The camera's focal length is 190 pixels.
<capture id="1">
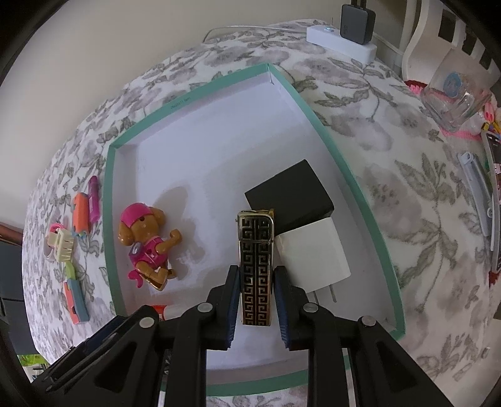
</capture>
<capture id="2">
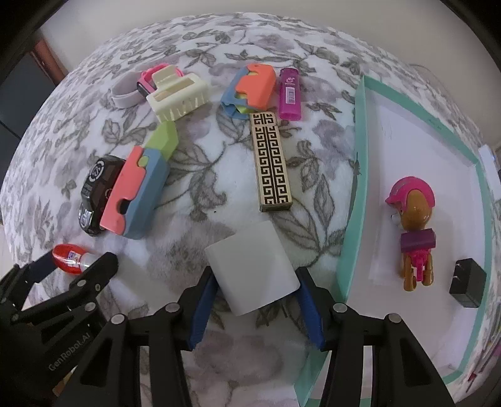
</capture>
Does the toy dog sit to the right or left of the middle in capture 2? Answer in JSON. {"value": "right"}
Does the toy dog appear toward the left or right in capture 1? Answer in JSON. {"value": "left"}
